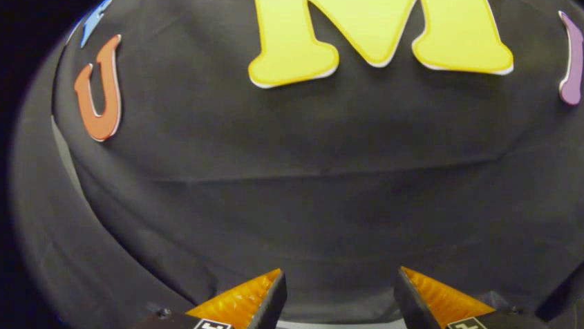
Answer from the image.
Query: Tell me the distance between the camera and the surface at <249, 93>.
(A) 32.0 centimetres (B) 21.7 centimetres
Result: (A) 32.0 centimetres
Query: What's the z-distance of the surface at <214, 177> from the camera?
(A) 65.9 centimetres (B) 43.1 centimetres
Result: (B) 43.1 centimetres
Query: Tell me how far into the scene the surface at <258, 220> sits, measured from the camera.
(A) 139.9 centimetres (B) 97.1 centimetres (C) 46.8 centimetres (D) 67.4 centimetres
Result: (C) 46.8 centimetres
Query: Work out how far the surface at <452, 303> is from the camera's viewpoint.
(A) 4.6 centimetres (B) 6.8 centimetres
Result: (B) 6.8 centimetres
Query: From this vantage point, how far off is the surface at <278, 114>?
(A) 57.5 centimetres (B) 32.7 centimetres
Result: (B) 32.7 centimetres
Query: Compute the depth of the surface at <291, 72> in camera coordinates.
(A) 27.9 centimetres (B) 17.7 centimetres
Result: (A) 27.9 centimetres
